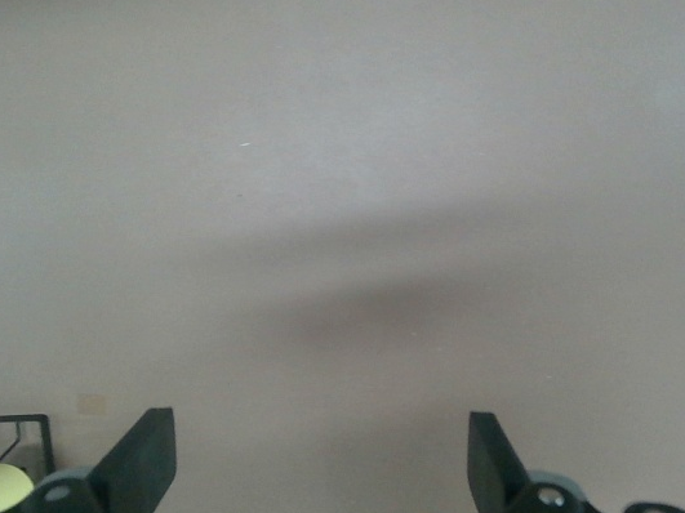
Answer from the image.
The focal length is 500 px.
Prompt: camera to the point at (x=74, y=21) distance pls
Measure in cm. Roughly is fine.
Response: 49 cm

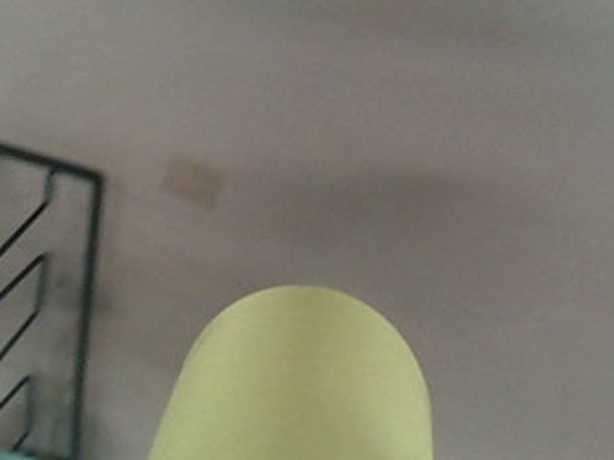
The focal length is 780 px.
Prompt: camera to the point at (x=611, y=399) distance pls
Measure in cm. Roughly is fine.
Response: 41 cm

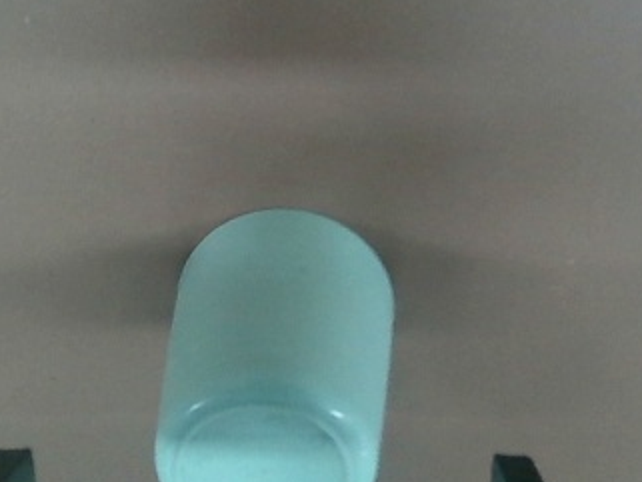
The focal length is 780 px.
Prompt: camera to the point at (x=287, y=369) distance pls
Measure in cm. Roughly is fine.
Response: 19 cm

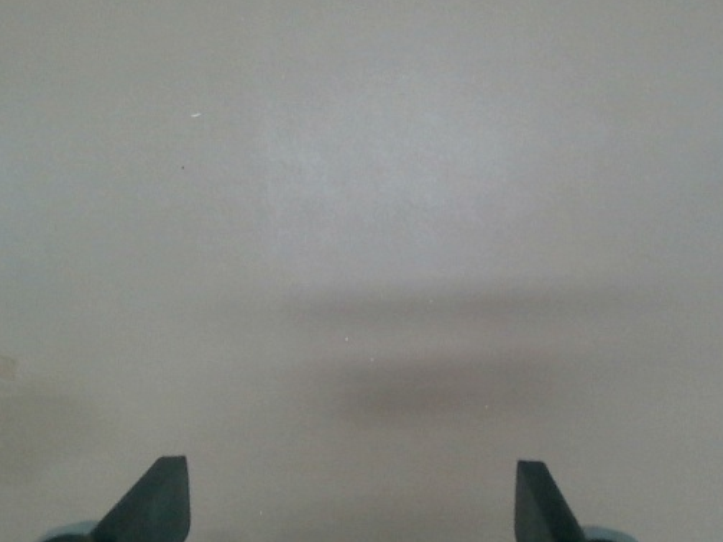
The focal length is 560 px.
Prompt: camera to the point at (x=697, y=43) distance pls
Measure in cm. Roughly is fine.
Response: 50 cm

